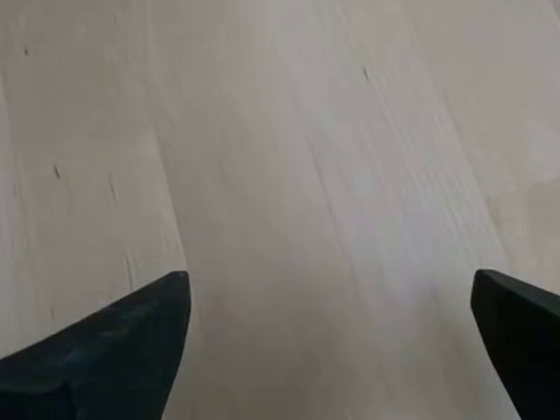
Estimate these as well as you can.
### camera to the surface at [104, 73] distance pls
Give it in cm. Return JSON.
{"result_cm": 15.2}

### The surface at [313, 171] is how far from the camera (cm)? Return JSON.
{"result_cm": 14.0}

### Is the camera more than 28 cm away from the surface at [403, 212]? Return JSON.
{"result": false}

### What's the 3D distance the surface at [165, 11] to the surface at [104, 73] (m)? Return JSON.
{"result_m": 0.031}

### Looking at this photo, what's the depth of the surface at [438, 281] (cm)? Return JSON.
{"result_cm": 12.9}

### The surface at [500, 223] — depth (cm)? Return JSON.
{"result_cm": 13.2}

